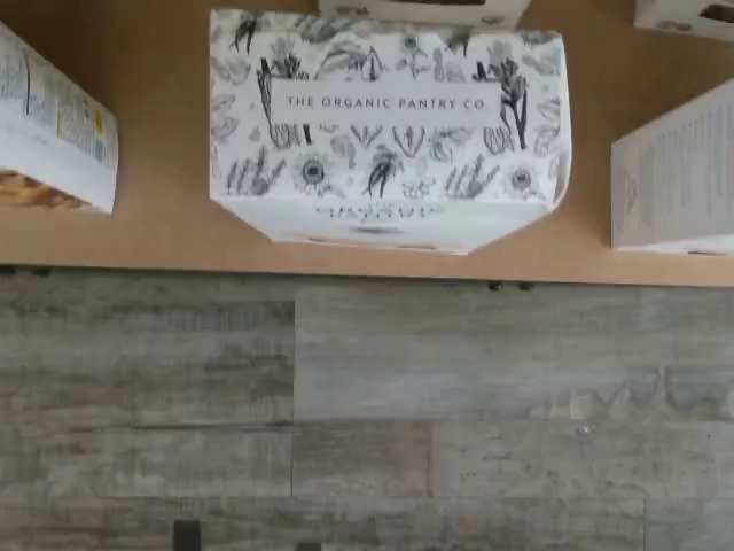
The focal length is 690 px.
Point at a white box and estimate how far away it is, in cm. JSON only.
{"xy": [362, 132], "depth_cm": 23.2}
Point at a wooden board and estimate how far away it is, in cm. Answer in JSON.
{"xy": [135, 54], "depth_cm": 41.5}
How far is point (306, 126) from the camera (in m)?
0.232
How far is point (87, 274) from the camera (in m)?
0.483
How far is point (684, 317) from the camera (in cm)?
49.6
